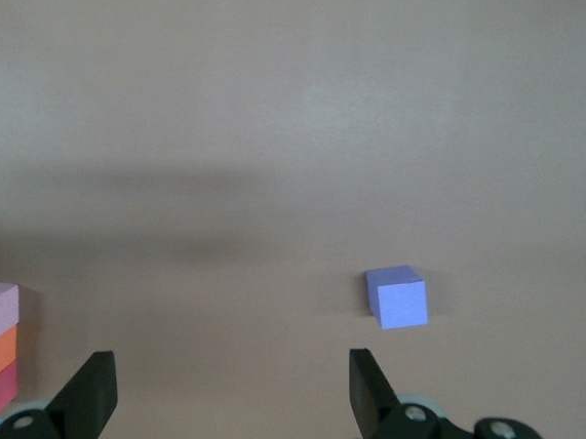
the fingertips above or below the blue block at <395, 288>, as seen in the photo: below
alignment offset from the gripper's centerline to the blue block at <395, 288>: 7 inches to the right / 3 inches down
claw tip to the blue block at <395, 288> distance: 15 inches
